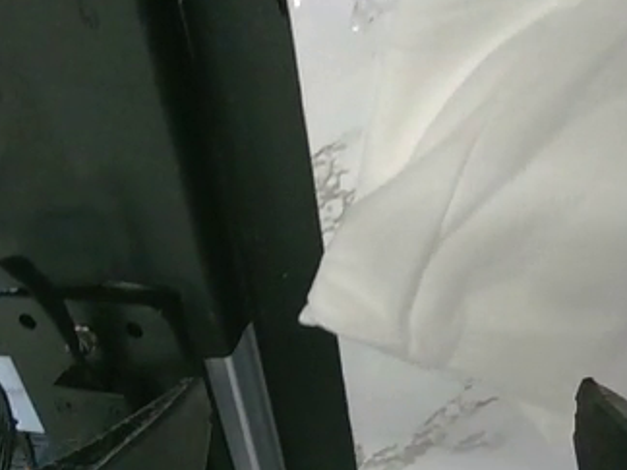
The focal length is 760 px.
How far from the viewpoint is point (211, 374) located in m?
0.263

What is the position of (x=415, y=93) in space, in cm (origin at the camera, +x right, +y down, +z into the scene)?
(2.6, -3.5, 19.2)

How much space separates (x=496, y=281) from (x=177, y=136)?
0.098 m

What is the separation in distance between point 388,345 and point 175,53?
0.103 m

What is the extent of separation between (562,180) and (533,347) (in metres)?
0.055

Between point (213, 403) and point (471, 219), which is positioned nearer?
point (471, 219)

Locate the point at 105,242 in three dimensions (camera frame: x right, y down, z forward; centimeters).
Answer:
(-6.4, 0.3, 24.5)

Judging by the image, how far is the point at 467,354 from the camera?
22.6 cm

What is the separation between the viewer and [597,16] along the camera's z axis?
0.168 m

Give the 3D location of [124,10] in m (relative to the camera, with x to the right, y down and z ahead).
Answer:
(-0.047, -0.057, 0.205)

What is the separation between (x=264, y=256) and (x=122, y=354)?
0.064 m

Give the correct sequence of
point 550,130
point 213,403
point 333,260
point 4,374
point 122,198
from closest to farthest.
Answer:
point 550,130
point 333,260
point 122,198
point 213,403
point 4,374

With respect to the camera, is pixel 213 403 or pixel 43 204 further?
pixel 213 403

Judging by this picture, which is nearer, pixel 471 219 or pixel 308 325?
pixel 471 219

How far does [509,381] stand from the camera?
0.742 ft

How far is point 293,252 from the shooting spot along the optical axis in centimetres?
23.7

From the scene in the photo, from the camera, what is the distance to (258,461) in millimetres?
279

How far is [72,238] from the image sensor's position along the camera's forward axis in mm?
247

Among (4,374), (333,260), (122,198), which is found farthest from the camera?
(4,374)

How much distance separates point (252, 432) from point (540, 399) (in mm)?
106

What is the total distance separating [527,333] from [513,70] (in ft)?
0.257

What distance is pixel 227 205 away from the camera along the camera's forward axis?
237 millimetres

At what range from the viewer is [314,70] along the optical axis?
19.7cm
